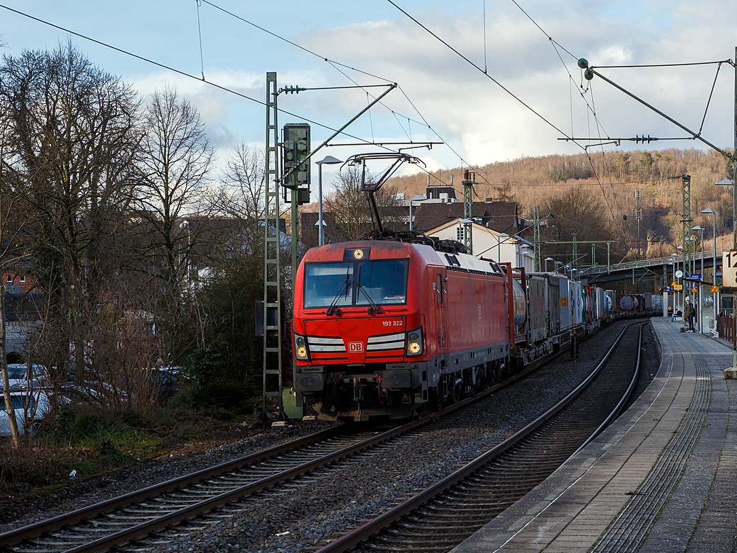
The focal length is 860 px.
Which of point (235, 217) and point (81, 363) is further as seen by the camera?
point (235, 217)

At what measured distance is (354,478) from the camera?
11046mm

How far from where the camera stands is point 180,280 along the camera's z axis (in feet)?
79.5

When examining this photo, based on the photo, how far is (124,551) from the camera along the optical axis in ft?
26.0

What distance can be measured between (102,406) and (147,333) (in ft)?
6.30

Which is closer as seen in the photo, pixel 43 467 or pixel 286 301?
pixel 43 467

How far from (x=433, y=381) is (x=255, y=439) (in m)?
3.30

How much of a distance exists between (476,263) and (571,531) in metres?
14.1

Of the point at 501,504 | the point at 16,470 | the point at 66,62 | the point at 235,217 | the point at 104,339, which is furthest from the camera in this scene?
the point at 235,217

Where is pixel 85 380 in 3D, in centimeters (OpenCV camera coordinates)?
(-571, 211, 1768)

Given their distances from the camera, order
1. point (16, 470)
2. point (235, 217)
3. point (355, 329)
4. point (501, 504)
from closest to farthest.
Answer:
point (501, 504) < point (16, 470) < point (355, 329) < point (235, 217)

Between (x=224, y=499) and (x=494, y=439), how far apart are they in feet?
19.4

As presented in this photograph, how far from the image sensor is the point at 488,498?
32.8 ft

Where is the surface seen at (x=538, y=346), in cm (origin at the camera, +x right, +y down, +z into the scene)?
(643, 264, 3237)

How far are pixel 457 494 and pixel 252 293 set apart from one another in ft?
37.5

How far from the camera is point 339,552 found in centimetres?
743

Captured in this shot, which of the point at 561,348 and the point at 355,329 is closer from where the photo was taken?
the point at 355,329

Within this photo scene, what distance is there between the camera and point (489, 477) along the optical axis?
37.2 feet

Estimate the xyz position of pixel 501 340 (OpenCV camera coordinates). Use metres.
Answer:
(3.64, 1.75, 23.37)

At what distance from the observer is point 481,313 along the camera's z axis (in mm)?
20318

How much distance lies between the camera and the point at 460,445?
13.7 metres

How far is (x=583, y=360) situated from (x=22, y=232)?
71.2ft

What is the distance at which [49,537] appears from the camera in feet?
28.0
